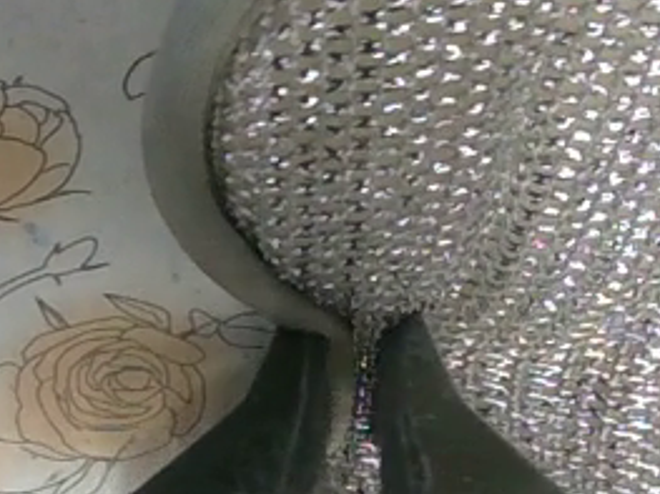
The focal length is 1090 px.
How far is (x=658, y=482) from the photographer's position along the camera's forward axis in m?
0.17

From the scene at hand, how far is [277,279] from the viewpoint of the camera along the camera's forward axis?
0.13m

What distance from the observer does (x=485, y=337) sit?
143mm

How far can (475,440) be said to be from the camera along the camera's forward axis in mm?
100

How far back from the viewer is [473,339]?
0.14 metres

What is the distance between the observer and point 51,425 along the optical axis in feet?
0.51

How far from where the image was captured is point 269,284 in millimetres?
133

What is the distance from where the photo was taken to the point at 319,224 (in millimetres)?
127

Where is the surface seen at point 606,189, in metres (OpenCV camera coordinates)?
(0.033, -0.007, 0.130)

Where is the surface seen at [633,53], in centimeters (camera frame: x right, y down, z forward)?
(3.4, -2.2, 11.9)

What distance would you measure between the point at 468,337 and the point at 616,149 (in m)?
0.03

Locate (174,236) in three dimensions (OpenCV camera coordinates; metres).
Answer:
(-0.020, -0.001, 0.141)

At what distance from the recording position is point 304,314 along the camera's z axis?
0.14m
